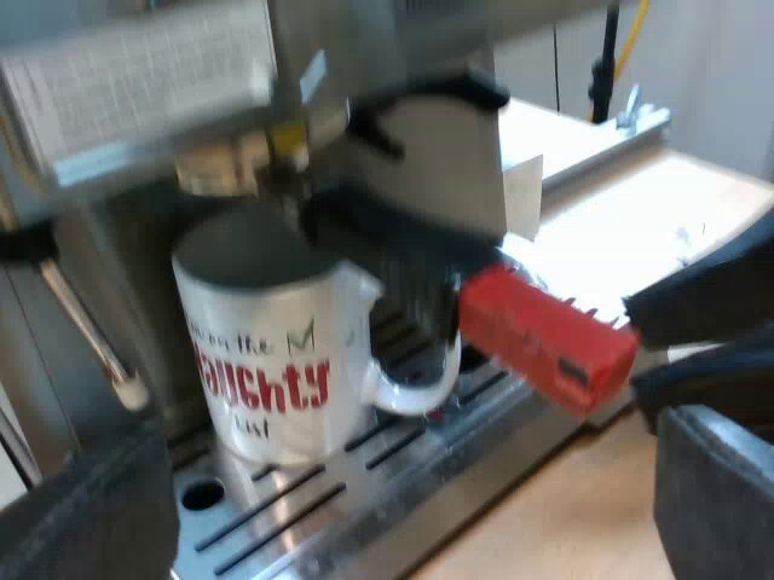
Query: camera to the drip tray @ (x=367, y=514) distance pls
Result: It's roughly 32.5 centimetres from the lens.
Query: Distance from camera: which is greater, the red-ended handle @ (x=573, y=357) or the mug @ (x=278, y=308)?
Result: The mug is further.
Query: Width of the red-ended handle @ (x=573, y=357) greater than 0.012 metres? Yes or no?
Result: Yes
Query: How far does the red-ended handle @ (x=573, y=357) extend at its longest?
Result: It's about 4.8 centimetres long.
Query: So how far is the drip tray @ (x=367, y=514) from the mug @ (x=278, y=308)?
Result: About 10.3 centimetres apart.
